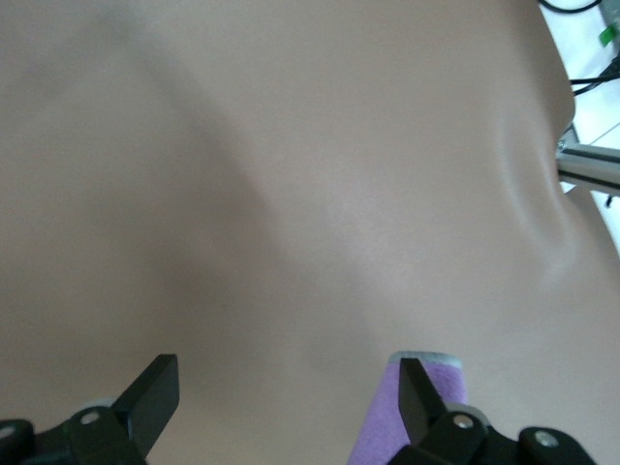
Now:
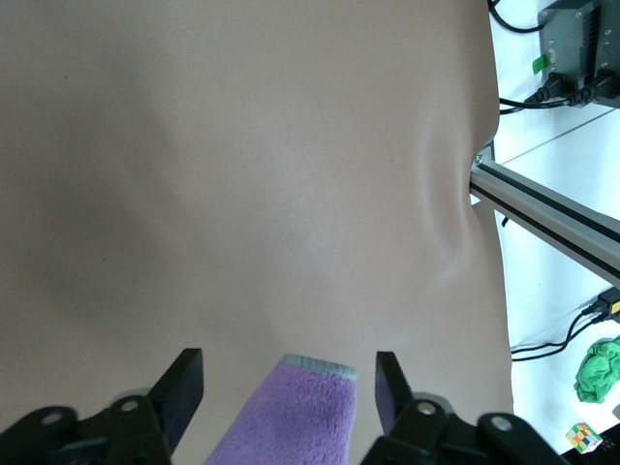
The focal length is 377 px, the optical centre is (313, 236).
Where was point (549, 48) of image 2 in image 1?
[614, 18]
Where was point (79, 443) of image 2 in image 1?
on the gripper
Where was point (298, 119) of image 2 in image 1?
[374, 146]
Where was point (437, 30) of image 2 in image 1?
[489, 34]
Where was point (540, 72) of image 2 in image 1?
[609, 43]
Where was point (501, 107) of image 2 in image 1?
[574, 88]
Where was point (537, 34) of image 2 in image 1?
[595, 9]
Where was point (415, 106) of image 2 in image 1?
[482, 108]
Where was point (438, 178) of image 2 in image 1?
[522, 173]
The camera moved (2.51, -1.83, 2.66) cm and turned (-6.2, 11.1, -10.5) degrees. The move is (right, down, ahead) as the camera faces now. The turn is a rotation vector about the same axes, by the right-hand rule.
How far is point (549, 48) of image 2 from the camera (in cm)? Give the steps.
In image 1: (614, 18)
Lens distortion: small
With the camera's turn undone = (614, 18) rotated by (6.2, -11.1, 10.5) degrees = (556, 44)
Parallax in x = 556 - 549 = 7 px, too small to triangulate
Estimated depth: about 45.1 cm
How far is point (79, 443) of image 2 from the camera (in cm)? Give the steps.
In image 1: it moves with the camera, so can't triangulate
Estimated depth: about 10.0 cm
